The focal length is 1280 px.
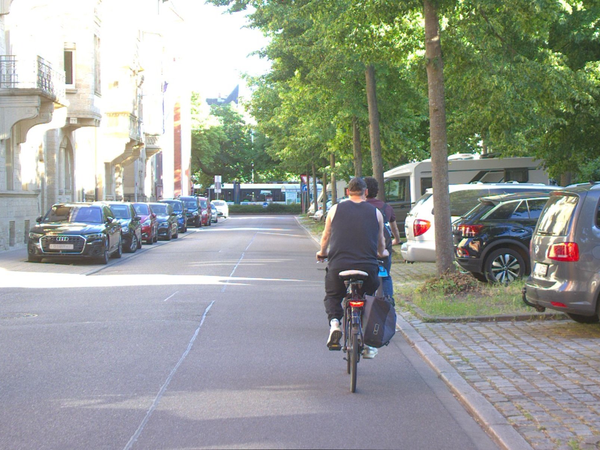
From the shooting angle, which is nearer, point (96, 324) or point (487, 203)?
point (96, 324)

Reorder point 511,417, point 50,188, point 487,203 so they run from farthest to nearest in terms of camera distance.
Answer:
point 50,188 > point 487,203 > point 511,417

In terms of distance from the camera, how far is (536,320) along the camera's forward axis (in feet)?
50.5

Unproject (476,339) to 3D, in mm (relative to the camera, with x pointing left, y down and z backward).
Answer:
(-1874, 1209, -13636)

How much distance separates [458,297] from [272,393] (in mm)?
8008

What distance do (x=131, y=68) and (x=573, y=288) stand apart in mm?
45476

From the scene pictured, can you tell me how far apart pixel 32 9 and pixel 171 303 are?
22.4 metres

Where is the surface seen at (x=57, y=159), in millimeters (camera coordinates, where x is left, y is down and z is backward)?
(8434, -2264, -44558)

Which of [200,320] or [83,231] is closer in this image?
[200,320]

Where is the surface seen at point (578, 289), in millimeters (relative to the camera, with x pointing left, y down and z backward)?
(-2903, 668, -13414)

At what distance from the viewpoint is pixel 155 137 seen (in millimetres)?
63382

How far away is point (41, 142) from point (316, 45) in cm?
1187

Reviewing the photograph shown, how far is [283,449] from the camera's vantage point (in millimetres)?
7891

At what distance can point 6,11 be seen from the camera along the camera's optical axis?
116ft

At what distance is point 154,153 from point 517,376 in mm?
64538

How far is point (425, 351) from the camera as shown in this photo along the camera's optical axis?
42.9ft

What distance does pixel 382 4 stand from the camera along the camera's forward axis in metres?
21.3

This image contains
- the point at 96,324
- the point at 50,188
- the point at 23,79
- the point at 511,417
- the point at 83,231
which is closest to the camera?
the point at 511,417

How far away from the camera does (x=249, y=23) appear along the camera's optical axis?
103ft

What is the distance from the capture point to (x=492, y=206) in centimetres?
2162

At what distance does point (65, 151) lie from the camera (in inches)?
1771

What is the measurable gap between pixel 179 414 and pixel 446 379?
2999mm

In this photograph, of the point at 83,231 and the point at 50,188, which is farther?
the point at 50,188
